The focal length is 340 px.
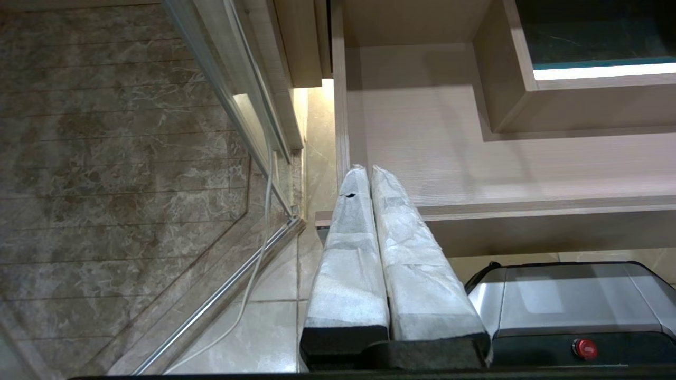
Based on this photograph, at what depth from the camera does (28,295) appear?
742 millimetres

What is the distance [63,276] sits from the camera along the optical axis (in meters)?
0.747

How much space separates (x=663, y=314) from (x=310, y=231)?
613 millimetres

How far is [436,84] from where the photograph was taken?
603 millimetres

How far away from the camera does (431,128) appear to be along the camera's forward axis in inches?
22.71

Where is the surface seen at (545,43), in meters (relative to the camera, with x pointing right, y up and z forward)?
(0.429, 0.321, 0.667)

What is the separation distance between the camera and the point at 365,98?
1.973 feet

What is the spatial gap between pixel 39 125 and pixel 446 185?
3.335 feet

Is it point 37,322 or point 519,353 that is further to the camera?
point 37,322

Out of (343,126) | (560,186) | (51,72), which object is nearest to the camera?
(343,126)

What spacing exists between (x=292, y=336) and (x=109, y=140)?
2.192ft

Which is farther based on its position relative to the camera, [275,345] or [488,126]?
[275,345]

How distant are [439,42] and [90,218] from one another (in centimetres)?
84.5

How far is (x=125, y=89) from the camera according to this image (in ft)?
2.989

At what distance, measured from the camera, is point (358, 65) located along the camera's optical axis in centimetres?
62.3

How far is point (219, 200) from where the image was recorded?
795 mm

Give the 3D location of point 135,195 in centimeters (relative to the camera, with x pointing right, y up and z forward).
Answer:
(-46.4, 1.7, 80.2)

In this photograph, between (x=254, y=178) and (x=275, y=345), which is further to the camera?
(x=254, y=178)

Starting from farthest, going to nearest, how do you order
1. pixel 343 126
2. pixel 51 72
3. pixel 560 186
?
pixel 51 72 → pixel 560 186 → pixel 343 126

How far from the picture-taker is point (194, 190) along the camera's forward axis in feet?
2.638

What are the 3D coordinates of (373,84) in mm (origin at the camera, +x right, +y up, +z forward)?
(74, 213, 610)

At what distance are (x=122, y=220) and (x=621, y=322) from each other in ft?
3.126

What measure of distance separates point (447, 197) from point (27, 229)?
0.923m
